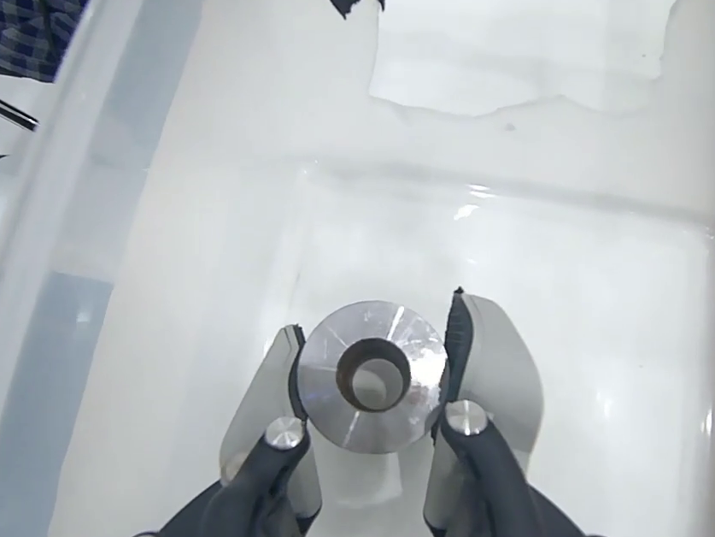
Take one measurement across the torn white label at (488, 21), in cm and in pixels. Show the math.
Actual size ≈ 7.1 cm
Edge pixels: (386, 4), (662, 52)
Apparent size = √((662 − 386)² + (52 − 4)²) = 280 px
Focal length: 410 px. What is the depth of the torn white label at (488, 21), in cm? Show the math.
Distance from the camera = focal length × actual size ÷ apparent size = 410 × 7.1 ÷ 280 = 10.4 cm
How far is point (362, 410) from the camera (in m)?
0.102
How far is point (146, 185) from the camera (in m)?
0.161
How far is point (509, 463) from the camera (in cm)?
8.0
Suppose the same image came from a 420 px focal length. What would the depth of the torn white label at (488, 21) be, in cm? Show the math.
Distance from the camera = focal length × actual size ÷ apparent size = 420 × 7.1 ÷ 280 = 10.7 cm
